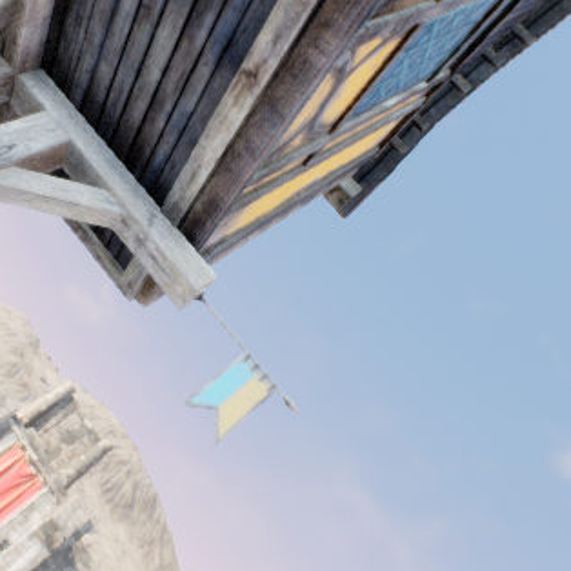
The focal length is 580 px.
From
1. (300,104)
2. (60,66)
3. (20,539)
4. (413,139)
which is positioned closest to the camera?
(300,104)

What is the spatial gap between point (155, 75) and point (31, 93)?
3.13 feet

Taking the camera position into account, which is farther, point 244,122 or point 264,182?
point 264,182

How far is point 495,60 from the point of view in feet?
21.1

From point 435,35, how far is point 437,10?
0.65 m

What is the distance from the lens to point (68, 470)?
37229 mm

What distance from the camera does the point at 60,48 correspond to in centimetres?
336

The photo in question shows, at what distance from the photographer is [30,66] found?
3.44m

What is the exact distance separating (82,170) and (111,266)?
864 mm

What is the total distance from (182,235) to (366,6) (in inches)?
66.4

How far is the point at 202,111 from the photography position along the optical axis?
293 cm

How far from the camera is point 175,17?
2.75 meters

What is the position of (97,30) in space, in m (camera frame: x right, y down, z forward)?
(-1.07, -1.45, 3.10)

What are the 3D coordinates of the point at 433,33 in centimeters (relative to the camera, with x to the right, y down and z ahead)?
(87, -155, 366)

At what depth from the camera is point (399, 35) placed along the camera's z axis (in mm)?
3135

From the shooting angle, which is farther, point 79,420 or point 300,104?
point 79,420

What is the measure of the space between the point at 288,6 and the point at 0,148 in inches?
71.1

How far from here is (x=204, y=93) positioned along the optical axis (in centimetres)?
287

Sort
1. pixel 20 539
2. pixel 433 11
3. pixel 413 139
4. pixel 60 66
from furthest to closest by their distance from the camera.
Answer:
pixel 20 539, pixel 413 139, pixel 60 66, pixel 433 11

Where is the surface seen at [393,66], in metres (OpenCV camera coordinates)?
(0.63, -1.34, 3.61)

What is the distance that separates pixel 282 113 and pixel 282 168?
843 millimetres

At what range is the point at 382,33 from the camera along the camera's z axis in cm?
275

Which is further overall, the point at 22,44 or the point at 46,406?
the point at 46,406
